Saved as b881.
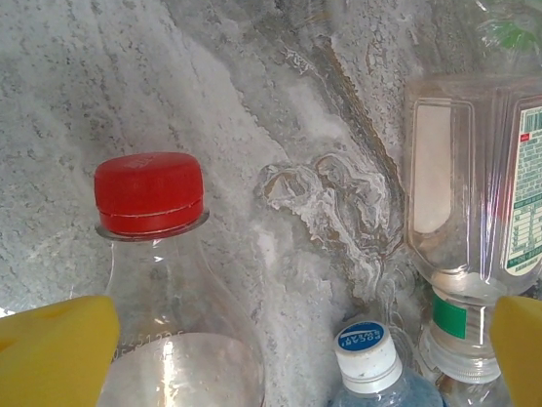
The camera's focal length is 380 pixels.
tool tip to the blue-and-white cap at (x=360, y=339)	0.115 metres.
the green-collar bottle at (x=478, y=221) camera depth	0.165 metres.
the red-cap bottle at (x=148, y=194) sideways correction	Left 0.041 metres.
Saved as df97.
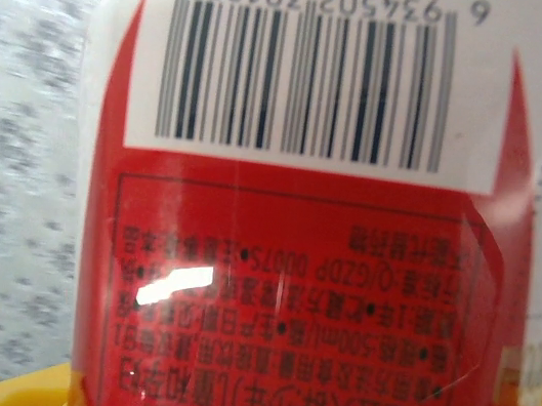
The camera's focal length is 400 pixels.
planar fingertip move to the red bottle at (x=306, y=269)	Right 0.004 metres, then up 0.043 metres.
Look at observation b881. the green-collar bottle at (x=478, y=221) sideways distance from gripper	Right 0.076 metres.
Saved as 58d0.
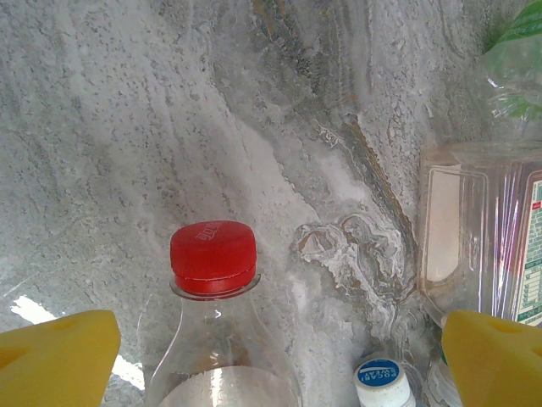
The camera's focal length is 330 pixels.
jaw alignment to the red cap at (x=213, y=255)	Left 0.021 metres, then up 0.011 metres.
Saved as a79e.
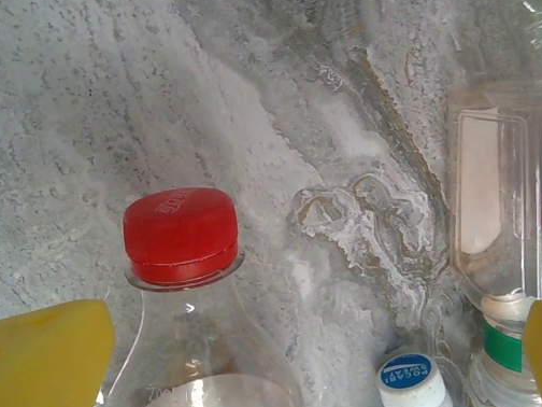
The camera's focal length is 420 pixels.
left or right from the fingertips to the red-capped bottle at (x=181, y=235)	Left.
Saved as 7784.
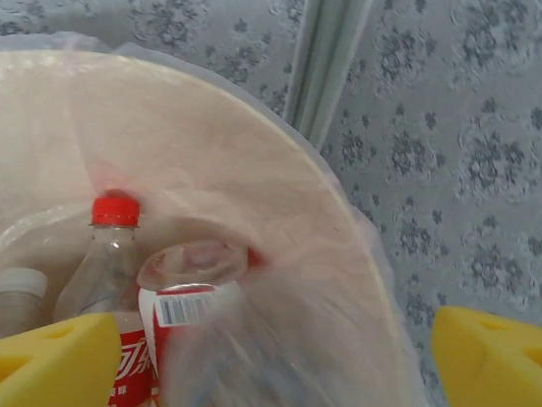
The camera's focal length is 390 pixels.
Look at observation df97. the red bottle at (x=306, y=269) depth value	0.051 metres.
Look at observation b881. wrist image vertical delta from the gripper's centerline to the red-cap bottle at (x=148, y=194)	Up 0.023 metres.
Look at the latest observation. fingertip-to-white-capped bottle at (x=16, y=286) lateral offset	Left 0.177 metres.
